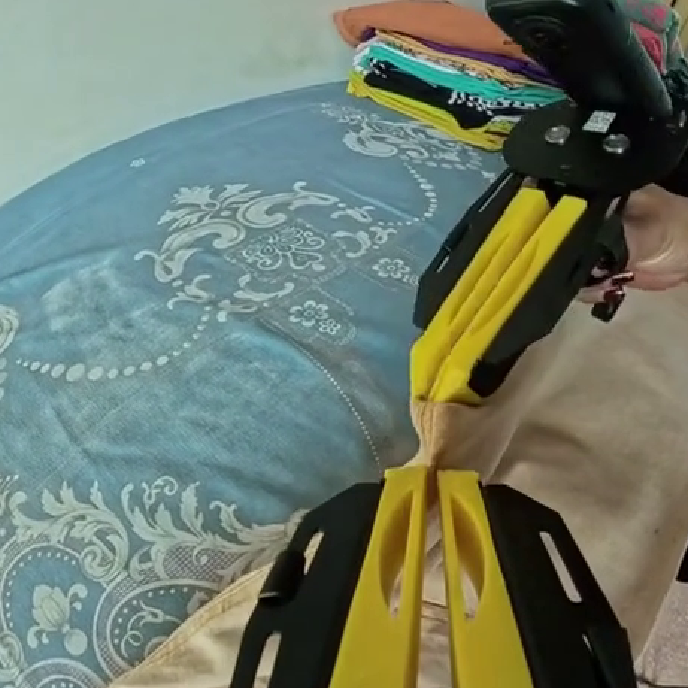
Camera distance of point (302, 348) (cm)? 50.4 cm
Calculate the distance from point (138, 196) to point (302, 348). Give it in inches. 19.1 in
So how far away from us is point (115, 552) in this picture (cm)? 33.7 cm
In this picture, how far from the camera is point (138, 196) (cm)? 72.7 cm
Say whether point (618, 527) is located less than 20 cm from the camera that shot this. no
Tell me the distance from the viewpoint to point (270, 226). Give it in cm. 67.2 cm
